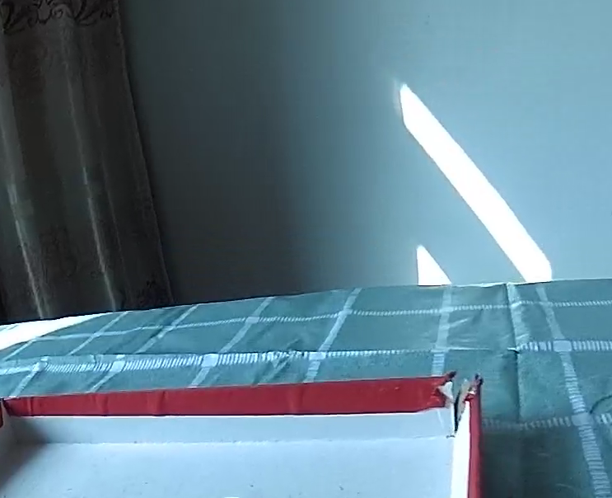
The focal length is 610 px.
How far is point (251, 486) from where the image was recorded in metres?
0.304

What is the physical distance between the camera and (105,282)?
1.301 m

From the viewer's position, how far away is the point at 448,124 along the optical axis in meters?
1.048

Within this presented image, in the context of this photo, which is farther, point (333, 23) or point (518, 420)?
point (333, 23)

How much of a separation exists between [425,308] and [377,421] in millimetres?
232

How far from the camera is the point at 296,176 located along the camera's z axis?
1.228 m

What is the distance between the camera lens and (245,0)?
1186mm

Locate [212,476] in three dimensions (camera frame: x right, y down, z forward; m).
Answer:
(-0.053, 0.122, 0.318)

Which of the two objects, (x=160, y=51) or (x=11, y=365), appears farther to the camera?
(x=160, y=51)

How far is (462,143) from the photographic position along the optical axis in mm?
1045

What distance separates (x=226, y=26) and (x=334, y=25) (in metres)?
0.247

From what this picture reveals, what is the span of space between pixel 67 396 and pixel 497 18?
889mm

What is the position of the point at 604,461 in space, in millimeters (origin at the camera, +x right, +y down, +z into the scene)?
(150, 103, 271)

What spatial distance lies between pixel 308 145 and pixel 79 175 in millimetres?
490

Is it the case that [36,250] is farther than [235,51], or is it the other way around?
[235,51]

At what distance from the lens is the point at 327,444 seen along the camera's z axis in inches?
12.95

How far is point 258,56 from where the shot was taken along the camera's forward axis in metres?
1.202

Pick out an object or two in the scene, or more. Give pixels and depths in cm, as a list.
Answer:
- shallow red box (468, 476): 24.5 cm
